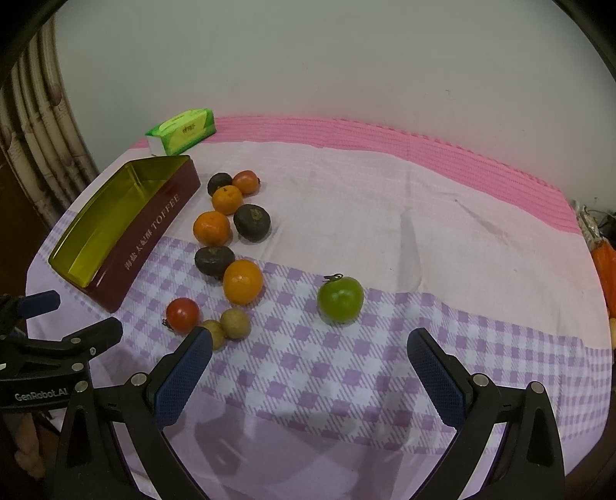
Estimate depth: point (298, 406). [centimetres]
16 centimetres
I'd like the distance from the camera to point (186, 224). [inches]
11 inches
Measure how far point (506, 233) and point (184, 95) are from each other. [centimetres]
77 centimetres
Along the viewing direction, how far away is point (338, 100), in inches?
16 inches
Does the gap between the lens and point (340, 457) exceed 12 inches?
no
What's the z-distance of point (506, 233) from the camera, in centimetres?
24 centimetres
